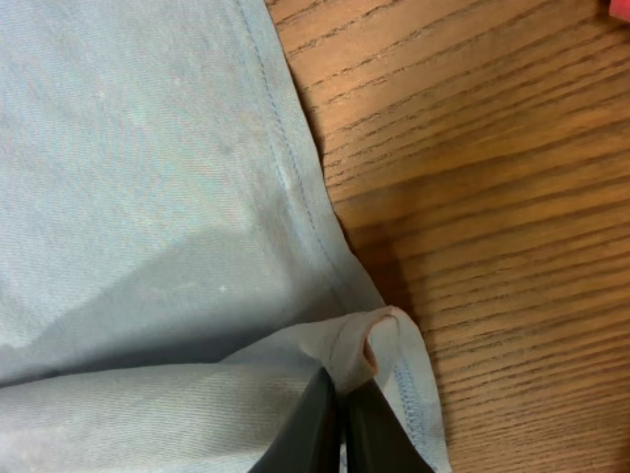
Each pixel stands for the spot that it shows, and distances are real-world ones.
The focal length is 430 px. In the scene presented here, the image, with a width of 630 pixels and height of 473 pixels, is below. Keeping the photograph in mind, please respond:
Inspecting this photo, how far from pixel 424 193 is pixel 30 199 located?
0.518 ft

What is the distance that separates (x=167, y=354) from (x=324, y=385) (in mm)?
130

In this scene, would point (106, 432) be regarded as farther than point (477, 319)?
Yes

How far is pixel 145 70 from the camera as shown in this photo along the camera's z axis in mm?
156

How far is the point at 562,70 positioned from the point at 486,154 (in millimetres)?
35

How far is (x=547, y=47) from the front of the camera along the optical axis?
0.131 metres

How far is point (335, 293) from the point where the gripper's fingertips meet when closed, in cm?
7.4

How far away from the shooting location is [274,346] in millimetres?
171

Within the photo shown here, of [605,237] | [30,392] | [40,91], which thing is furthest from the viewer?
[30,392]

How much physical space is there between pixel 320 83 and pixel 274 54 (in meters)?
0.018

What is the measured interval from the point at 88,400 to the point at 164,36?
0.153m

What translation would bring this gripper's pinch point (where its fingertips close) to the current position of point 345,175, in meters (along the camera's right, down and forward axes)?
(0.006, -0.057, 0.060)

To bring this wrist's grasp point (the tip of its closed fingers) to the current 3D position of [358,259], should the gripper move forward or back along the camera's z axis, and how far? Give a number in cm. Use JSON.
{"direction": "forward", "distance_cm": 6.8}

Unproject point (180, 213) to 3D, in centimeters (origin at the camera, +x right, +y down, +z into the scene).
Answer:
(-5.2, -0.9, 17.0)

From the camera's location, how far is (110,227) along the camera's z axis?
17.8 centimetres

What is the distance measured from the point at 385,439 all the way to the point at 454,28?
0.126m

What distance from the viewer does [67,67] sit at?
0.528 feet

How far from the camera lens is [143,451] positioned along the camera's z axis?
0.587 ft

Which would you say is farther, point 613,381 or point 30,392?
point 30,392

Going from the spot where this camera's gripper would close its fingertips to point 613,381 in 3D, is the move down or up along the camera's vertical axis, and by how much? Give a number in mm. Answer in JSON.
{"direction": "down", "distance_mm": 23}

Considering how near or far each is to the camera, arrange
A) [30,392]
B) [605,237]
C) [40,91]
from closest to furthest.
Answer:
[605,237]
[40,91]
[30,392]

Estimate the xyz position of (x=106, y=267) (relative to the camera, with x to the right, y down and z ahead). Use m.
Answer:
(-0.087, 0.013, 0.184)

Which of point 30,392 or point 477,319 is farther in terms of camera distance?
point 30,392

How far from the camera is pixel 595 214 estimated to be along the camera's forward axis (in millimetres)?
143

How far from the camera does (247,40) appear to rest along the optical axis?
0.147 metres

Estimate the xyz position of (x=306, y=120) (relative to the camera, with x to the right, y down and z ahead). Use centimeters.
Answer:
(-0.3, -4.1, 15.2)

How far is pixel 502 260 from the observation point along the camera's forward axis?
0.503 feet
